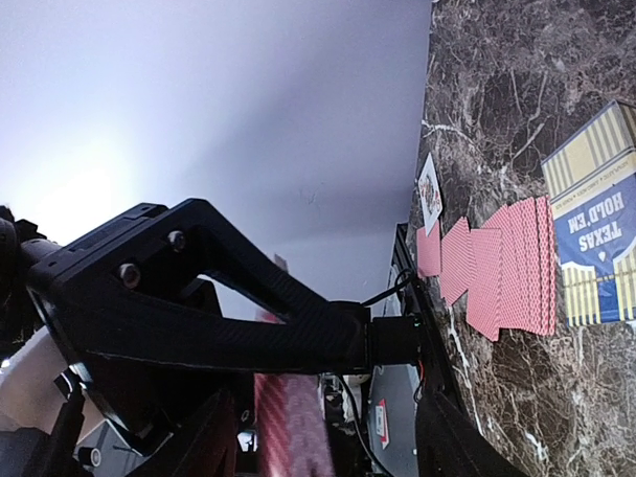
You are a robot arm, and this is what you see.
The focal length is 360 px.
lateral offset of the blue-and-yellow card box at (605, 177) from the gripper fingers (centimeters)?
Right by 12.2 centimeters.
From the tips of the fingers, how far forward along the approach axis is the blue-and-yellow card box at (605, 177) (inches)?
About 2.3 inches.
